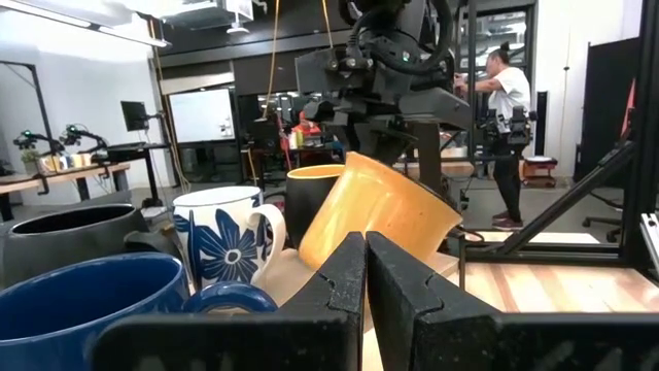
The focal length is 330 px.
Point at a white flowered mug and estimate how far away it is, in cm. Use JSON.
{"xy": [222, 214], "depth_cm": 26.8}
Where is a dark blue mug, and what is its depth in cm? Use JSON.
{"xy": [60, 307], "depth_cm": 18.5}
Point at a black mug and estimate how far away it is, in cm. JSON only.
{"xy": [74, 236], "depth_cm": 20.5}
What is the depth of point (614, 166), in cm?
61.5
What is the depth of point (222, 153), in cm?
499.8
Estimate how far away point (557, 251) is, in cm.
70.1
